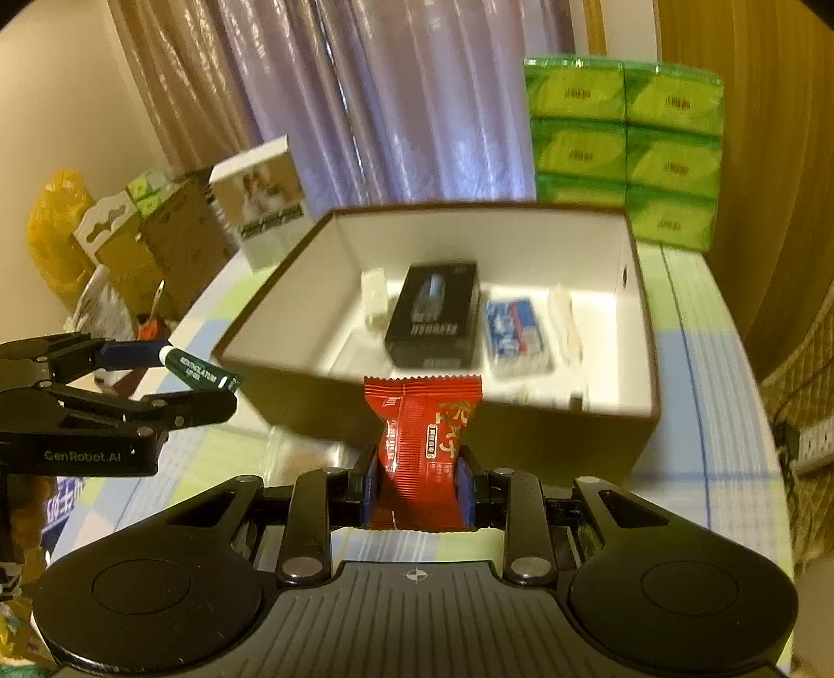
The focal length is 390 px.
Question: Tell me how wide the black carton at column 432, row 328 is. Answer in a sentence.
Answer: That'd be about 85 millimetres.

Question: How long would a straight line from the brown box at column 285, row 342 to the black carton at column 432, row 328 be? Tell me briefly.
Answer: approx 155 millimetres

